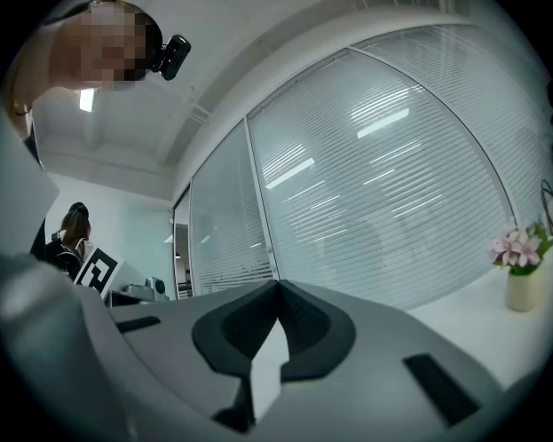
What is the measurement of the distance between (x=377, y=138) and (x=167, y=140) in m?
2.972

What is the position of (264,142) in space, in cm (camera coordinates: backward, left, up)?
(-83.7, 8.6, 53.8)

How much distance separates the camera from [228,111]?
51.03 inches

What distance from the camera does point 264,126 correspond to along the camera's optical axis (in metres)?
0.875

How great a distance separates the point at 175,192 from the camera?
79.05 inches

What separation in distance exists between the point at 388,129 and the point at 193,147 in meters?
2.494

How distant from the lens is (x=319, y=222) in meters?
0.562

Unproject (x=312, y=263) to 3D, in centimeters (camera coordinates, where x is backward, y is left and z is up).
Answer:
(-55.5, -15.2, -18.2)

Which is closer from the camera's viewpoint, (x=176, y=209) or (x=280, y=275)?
(x=280, y=275)

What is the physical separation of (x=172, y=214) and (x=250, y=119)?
2.026m

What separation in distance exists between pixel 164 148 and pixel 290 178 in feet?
9.031

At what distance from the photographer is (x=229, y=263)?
0.858m

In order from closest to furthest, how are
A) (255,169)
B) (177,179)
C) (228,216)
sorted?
(255,169)
(228,216)
(177,179)

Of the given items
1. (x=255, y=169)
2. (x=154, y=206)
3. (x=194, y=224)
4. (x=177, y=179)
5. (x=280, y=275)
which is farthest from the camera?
(x=177, y=179)

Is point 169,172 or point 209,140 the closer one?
point 209,140

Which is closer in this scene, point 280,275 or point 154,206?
point 280,275

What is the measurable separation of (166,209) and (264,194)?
7.270 ft

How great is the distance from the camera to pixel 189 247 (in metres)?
1.272

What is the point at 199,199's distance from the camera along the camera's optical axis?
1.297m

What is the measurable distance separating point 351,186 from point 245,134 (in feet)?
3.118

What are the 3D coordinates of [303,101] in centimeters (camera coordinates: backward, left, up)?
(-70.2, -17.7, 79.3)

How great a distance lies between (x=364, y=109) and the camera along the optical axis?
0.467m

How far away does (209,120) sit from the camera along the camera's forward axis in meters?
1.683
